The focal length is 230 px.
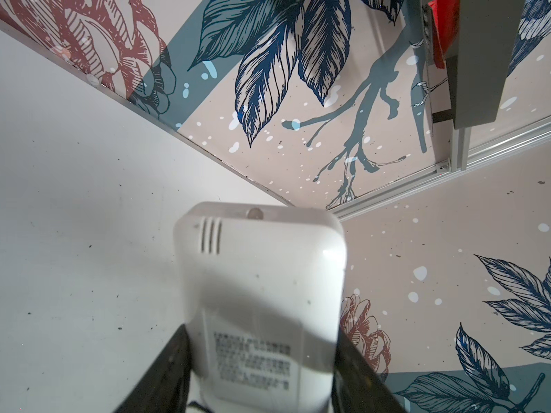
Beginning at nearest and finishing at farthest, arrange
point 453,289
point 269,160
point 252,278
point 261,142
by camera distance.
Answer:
point 252,278, point 261,142, point 269,160, point 453,289

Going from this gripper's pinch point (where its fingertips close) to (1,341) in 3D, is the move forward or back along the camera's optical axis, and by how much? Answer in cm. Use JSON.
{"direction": "forward", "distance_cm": 5.5}

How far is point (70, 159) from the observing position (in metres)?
0.225

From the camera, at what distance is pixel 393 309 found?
0.657m

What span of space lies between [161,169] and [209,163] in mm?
113

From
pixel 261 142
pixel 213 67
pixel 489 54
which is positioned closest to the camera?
pixel 489 54

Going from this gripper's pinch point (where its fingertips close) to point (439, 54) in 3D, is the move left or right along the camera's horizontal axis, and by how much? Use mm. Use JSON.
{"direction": "right", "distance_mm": 158}

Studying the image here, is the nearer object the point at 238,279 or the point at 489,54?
the point at 238,279

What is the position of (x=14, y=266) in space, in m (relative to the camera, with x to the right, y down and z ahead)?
(-0.204, 0.044, 0.166)

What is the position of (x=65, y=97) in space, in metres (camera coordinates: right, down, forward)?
(-0.237, -0.115, 0.242)

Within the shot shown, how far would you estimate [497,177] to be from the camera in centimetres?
61.7

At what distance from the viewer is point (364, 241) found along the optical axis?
2.458 ft

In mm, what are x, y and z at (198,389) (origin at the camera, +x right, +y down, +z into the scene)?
(-30, 67, 90)

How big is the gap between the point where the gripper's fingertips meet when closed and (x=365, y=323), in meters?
0.695

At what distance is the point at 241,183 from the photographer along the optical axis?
1.626 ft

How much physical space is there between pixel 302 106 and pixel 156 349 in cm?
41.2

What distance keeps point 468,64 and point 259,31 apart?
24.1cm

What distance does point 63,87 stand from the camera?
0.243 metres

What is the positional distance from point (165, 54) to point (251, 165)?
10.75 inches

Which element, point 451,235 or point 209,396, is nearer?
point 209,396

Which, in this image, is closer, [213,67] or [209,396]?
[209,396]

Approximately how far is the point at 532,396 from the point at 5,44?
3.124 ft

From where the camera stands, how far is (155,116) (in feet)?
1.223

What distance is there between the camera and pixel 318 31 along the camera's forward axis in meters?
0.332

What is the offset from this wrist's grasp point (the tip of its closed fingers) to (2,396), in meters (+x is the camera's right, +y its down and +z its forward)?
(-0.174, 0.069, 0.048)

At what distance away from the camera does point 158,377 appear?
6.6 centimetres

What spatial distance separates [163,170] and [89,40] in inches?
6.73
